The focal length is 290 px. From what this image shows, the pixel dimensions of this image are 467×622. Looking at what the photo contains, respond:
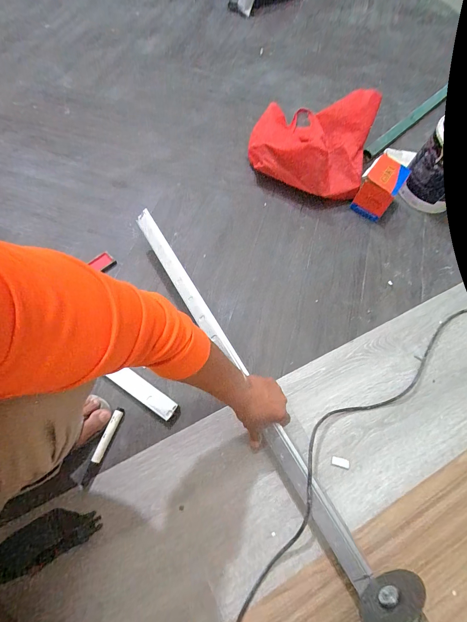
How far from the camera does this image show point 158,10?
1241 mm

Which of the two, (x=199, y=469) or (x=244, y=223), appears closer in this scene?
(x=199, y=469)

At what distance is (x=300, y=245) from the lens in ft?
2.63

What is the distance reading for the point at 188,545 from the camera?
52.6cm

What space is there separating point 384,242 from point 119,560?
3.070 feet

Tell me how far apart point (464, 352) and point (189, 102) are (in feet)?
3.84

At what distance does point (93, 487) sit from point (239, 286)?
0.52 meters

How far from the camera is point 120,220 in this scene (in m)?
0.81

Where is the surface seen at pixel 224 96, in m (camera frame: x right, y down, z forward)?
(-0.031, -0.771, 1.059)

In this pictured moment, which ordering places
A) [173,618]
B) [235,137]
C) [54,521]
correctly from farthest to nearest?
[235,137]
[173,618]
[54,521]

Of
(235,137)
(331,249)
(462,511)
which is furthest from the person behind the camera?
(235,137)

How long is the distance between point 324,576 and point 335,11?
188.1 cm

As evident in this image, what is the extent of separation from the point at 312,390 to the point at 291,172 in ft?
1.94

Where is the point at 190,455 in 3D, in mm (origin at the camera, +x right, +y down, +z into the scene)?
(-85, 286, 581)

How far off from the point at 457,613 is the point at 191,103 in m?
1.48

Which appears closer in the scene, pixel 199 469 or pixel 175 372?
pixel 175 372

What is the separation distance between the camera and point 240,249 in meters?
0.79

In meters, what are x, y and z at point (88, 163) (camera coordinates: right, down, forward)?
(-0.441, -0.449, 0.897)

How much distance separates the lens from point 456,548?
538 mm

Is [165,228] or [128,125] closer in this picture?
[165,228]

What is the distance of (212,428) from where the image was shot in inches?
23.69

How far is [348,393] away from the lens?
646 millimetres

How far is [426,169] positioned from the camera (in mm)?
790
